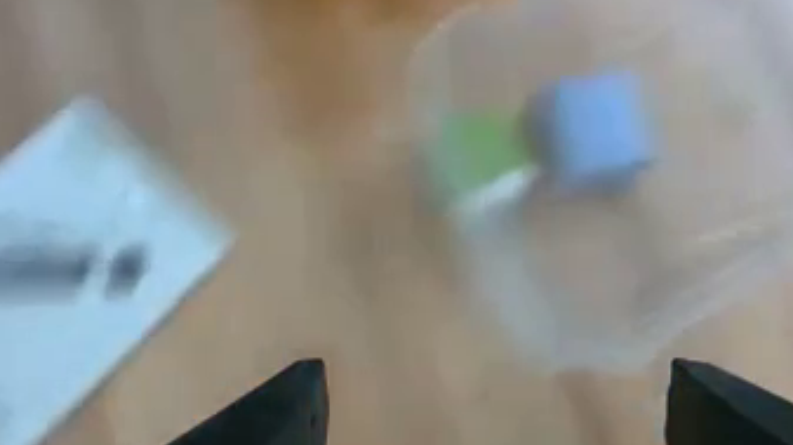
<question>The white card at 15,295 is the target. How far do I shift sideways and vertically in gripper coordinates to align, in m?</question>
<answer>0.17 metres to the left, 0.05 metres down</answer>
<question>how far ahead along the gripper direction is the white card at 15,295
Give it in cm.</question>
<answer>around 16 centimetres</answer>
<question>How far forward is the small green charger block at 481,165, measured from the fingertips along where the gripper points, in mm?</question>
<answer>around 206 millimetres</answer>
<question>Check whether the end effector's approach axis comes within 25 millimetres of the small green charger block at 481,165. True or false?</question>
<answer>true</answer>
